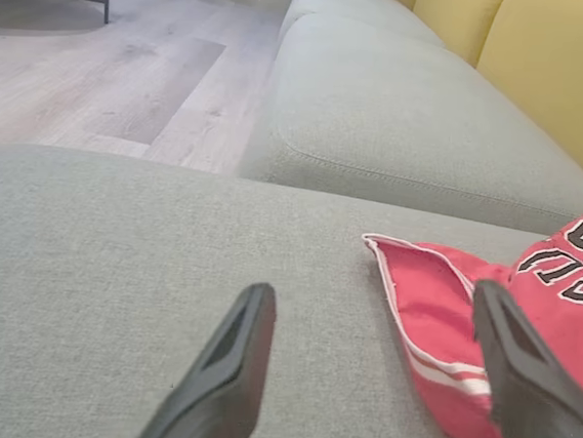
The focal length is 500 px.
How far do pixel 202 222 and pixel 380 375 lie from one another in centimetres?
17.1

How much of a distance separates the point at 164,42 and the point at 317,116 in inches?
58.77

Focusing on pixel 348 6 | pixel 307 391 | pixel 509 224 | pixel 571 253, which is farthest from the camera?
pixel 348 6

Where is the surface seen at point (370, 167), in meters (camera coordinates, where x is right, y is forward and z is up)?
(0.097, 0.615, 0.063)

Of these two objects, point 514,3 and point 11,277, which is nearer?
point 11,277

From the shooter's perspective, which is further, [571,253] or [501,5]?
[501,5]

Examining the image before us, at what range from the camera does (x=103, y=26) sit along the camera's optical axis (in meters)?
1.978

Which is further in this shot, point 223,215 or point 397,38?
point 397,38

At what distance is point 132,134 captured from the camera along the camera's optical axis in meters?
1.273

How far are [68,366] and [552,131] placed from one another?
97.2 cm

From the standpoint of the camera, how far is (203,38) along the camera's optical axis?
2.127 meters

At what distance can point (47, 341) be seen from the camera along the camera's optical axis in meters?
0.256

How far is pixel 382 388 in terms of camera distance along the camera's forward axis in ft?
0.839

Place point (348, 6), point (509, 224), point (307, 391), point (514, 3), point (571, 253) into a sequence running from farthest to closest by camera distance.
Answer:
point (348, 6) > point (514, 3) > point (509, 224) > point (571, 253) > point (307, 391)

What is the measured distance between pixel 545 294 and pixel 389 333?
10.1 centimetres

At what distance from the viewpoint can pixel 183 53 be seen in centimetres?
190.0

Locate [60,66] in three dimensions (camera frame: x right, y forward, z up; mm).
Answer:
(-660, 1545, 442)

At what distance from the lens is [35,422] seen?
0.720 feet

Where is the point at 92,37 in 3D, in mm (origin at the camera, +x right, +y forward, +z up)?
(-684, 1845, 631)

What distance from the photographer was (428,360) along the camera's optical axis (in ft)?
0.757

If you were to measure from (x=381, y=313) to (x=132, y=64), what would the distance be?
5.260ft

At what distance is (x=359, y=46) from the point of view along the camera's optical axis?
107.2 centimetres

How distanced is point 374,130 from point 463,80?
53.9 cm
